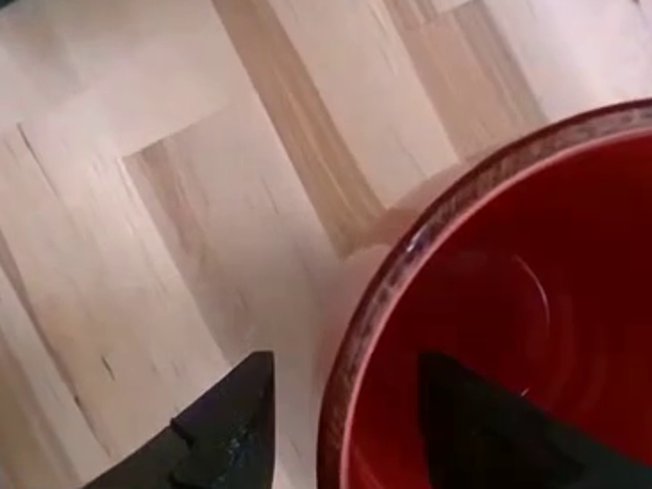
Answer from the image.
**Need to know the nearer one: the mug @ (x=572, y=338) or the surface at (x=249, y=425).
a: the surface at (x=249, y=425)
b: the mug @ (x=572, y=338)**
a: the surface at (x=249, y=425)

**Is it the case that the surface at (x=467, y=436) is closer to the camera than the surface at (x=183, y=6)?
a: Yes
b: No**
a: Yes

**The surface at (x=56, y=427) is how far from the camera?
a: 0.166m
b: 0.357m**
a: 0.166m

